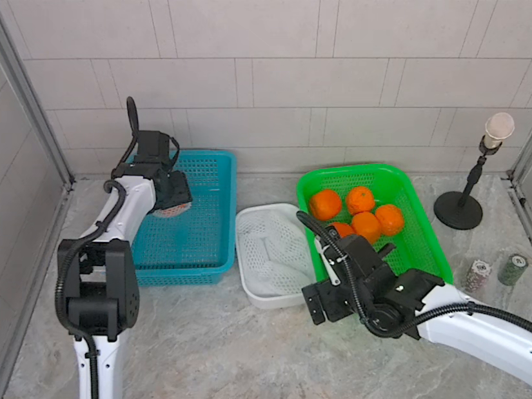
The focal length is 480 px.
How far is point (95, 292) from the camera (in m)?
0.64
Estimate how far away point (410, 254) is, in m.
1.06
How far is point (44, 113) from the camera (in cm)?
110.0
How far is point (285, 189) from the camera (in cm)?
119.8
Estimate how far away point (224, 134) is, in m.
1.17
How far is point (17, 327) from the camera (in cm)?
98.9
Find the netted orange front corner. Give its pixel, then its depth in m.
(391, 219), 1.061 m
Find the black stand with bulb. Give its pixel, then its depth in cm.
(458, 210), 114.1 cm
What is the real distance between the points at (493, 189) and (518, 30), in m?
0.39
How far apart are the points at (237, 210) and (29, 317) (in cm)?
47.5
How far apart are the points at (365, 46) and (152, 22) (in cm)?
43.8
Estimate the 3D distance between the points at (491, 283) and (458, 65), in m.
0.47
